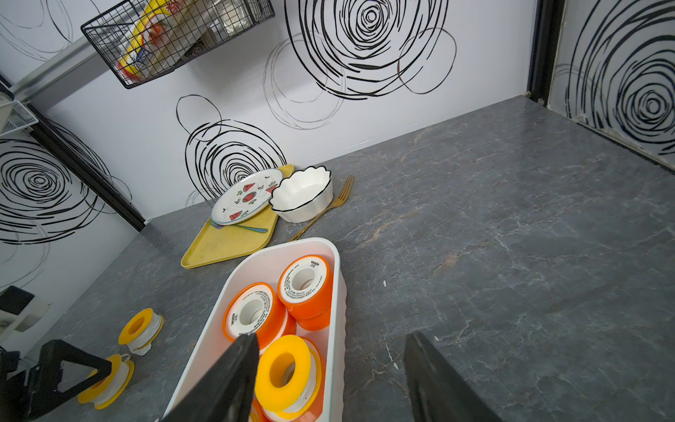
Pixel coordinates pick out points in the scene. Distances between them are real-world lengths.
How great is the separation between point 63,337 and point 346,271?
2.043 feet

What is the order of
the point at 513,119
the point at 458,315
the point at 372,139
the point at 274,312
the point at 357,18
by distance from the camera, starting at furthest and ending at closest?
the point at 372,139 → the point at 357,18 → the point at 513,119 → the point at 274,312 → the point at 458,315

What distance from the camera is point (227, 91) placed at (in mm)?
592

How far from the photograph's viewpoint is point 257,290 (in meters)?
0.305

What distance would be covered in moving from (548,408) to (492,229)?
0.176 meters

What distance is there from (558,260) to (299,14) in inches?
22.97

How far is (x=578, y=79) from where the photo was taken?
0.431m

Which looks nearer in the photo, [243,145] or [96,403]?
[96,403]

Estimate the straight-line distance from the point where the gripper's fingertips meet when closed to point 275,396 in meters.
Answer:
0.157

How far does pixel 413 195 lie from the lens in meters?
0.406

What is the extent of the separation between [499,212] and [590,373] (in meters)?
0.178

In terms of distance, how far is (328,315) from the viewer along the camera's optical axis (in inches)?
11.06

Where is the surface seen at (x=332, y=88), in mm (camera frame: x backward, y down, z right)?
(-564, -272, 5)

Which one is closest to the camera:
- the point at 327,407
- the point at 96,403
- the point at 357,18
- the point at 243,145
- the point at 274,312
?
the point at 327,407

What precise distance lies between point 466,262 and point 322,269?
17.5 cm

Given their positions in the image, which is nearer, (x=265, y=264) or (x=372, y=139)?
(x=265, y=264)

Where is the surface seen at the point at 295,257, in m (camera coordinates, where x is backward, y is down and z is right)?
(-0.333, 0.063, -0.050)

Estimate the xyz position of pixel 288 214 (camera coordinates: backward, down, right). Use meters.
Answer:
(-0.447, 0.007, -0.080)

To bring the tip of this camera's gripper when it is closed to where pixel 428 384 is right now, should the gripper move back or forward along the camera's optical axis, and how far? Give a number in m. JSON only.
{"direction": "back", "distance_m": 0.021}

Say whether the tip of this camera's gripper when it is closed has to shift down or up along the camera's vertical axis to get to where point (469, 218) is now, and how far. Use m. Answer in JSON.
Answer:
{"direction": "up", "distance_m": 0.040}

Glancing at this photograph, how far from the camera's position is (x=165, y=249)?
615 millimetres

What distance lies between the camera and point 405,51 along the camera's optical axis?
513 millimetres

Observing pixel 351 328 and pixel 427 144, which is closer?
pixel 351 328

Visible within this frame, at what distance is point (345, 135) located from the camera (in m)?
0.617

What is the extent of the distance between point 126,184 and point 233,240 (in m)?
0.547

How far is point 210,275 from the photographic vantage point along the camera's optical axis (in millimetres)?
457

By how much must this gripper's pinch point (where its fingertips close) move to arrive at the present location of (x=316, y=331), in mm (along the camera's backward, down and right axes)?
(-192, 86, -18)
